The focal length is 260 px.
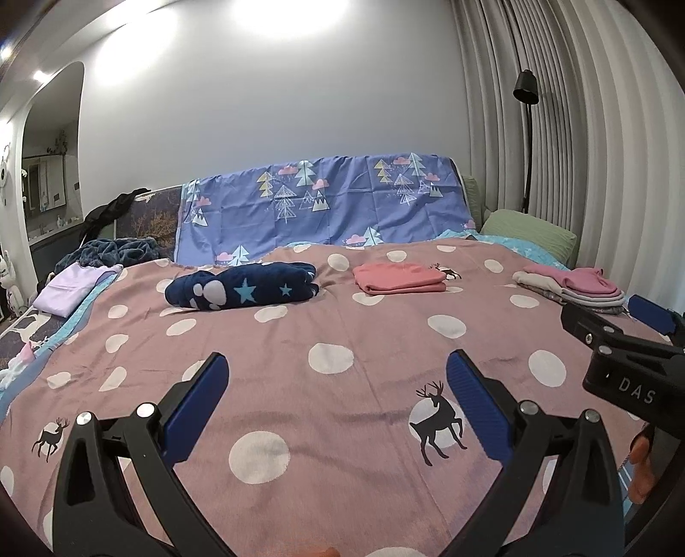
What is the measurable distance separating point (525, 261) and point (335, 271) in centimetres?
65.8

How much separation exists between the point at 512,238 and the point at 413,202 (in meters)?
0.521

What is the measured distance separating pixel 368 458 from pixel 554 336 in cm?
35.3

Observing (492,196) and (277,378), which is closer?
(277,378)

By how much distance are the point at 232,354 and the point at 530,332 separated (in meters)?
0.491

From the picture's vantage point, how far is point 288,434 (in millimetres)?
249

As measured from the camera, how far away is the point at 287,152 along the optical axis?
128.1 cm

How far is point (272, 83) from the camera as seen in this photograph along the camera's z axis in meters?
1.153

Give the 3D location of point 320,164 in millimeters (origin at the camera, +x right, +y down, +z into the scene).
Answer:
(-92, -558, 1210)

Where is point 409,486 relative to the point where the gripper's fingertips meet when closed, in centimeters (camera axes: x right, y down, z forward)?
(6.5, 16.0, 5.0)

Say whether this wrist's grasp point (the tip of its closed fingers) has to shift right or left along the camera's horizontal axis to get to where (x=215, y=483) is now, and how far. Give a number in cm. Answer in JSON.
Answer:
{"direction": "left", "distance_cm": 12.4}

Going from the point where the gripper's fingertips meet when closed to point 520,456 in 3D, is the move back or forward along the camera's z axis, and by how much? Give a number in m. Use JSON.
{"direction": "back", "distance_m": 0.087}

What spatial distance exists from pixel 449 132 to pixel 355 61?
2.442ft

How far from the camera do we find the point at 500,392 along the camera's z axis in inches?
2.84

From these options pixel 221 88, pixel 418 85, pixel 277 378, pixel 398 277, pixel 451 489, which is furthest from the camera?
pixel 418 85

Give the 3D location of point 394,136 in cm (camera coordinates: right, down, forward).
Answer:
(32.0, -82.1, 134.4)

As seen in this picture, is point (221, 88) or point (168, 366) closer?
point (168, 366)

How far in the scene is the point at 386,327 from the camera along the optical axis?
427 mm

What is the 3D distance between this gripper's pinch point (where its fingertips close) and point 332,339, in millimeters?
292

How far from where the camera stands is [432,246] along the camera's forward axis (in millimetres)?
918

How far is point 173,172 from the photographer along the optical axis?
120.3cm

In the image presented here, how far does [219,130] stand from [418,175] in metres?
1.124

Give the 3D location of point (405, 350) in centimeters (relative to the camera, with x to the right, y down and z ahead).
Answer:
(9.8, 10.8, 36.8)

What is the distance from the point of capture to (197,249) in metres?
1.048

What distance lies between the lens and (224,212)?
1.151 metres

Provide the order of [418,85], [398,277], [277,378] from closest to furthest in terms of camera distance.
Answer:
[277,378]
[398,277]
[418,85]

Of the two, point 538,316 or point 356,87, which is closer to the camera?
point 538,316
